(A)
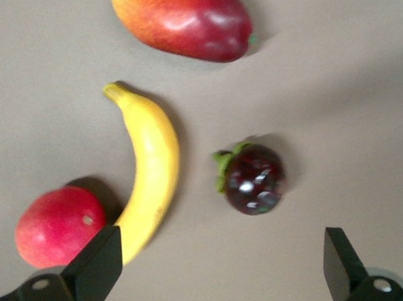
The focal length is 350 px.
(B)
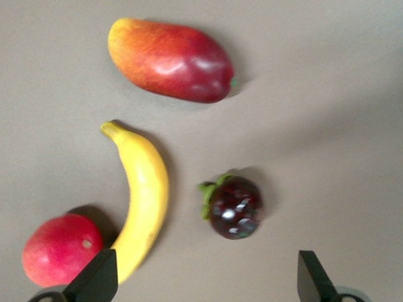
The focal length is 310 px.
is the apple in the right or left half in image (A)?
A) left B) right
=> A)
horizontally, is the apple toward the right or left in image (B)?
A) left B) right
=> A)
